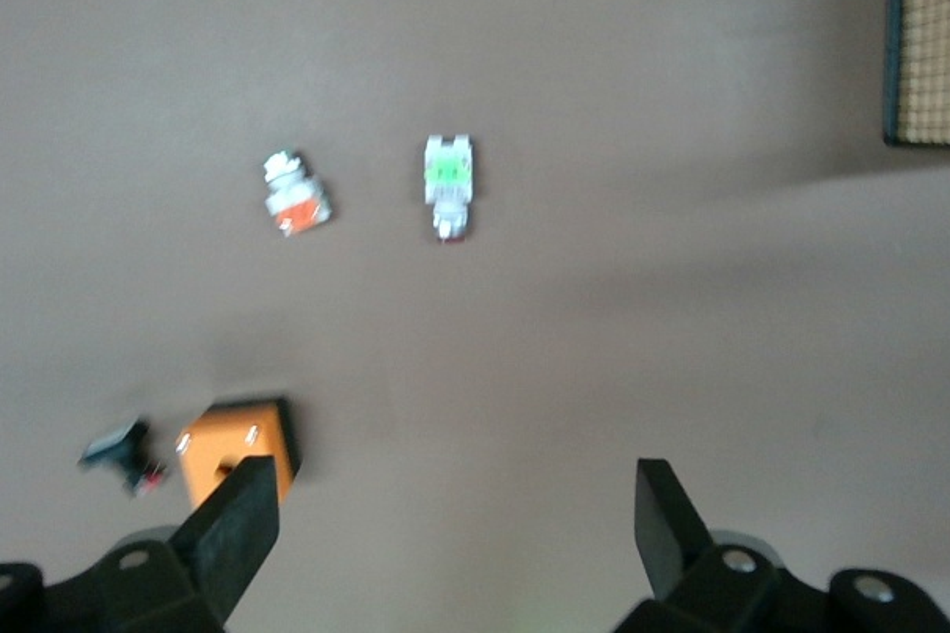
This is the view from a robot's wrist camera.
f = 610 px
Operator: Distance of the orange block at (x=241, y=429) from the gripper fingertips?
A) 18.7 cm
B) 38.9 cm
Robot: B
